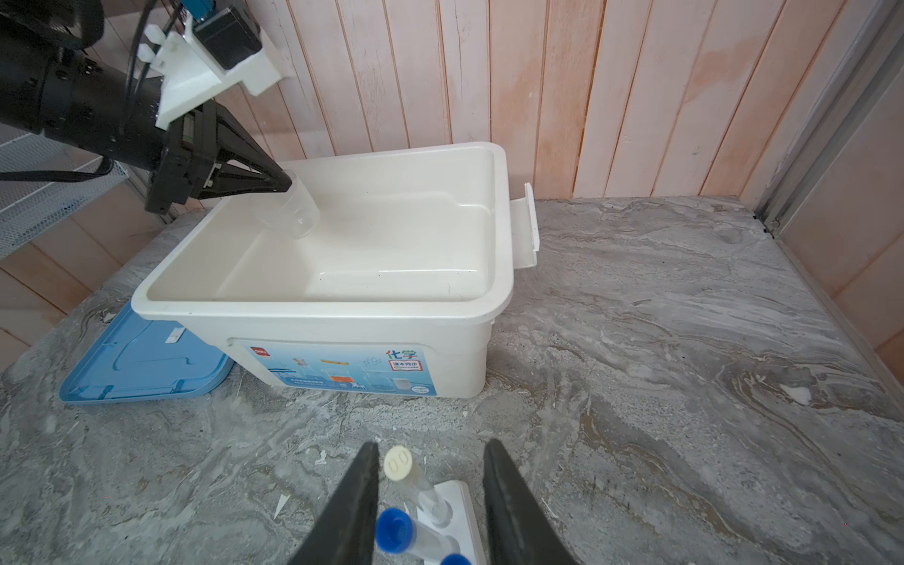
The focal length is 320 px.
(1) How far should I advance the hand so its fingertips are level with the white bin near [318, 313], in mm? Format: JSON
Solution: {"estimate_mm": 129}
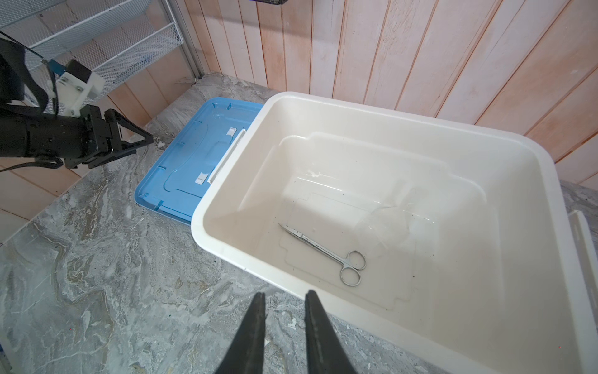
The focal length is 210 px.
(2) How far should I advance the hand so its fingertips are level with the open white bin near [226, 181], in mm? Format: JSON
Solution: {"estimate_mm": 161}
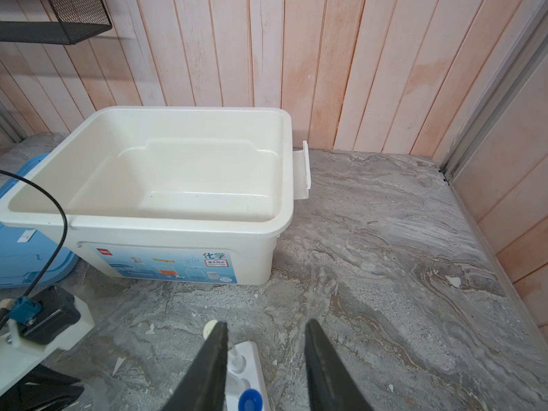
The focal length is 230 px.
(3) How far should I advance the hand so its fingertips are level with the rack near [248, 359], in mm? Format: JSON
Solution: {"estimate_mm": 95}
